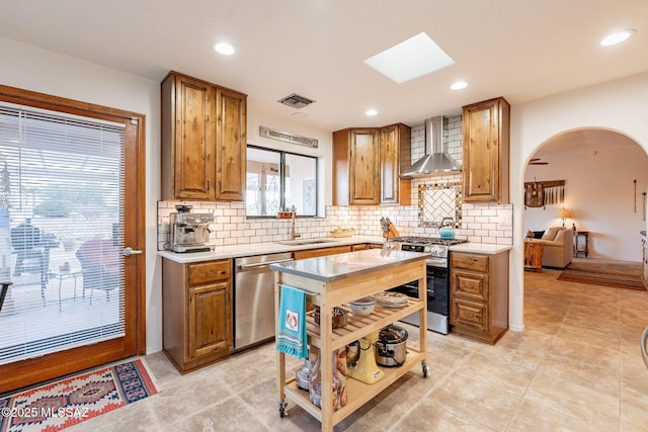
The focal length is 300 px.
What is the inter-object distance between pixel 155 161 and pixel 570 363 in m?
4.14

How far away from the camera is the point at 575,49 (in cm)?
230

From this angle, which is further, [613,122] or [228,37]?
[613,122]

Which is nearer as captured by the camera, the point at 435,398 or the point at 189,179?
the point at 435,398

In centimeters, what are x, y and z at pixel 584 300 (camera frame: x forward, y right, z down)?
(446, 384, 125)

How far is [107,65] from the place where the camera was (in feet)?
8.43

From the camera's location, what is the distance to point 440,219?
162 inches

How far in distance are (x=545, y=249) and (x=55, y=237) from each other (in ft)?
28.3

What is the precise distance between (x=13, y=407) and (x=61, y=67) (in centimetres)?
249

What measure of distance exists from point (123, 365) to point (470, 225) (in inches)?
156

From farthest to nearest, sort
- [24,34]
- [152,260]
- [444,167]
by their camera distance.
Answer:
[444,167], [152,260], [24,34]

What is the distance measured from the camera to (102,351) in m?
2.58

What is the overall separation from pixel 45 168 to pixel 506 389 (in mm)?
3876

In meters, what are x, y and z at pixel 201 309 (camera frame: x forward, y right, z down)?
(2.55, -1.03, 0.78)

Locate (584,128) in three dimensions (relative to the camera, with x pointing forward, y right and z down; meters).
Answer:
(3.06, 2.63, -0.88)

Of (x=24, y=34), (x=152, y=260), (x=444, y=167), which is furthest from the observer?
(x=444, y=167)

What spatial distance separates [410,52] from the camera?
2688 millimetres

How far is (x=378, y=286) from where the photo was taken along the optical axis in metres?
2.01

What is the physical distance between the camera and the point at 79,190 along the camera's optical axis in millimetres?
2477

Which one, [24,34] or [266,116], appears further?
[266,116]

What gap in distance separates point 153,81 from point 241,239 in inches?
71.0

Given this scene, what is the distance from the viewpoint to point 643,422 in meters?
1.88

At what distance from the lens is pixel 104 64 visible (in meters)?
2.55
